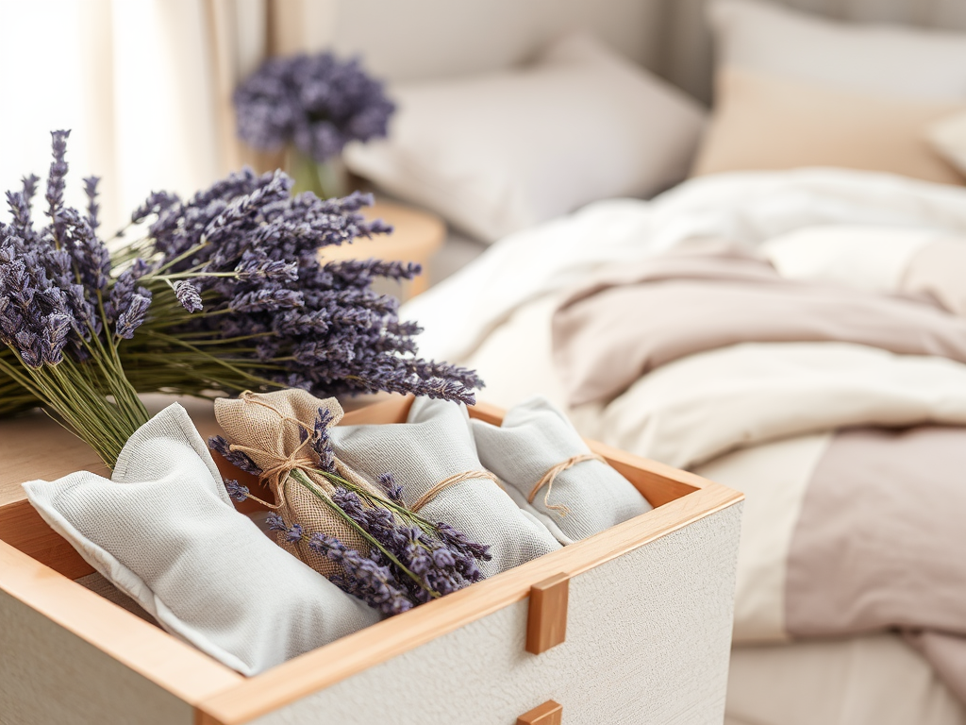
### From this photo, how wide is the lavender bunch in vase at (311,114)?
0.188 meters

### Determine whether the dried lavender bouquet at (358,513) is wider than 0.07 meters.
nope

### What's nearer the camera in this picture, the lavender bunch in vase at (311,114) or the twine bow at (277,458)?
the twine bow

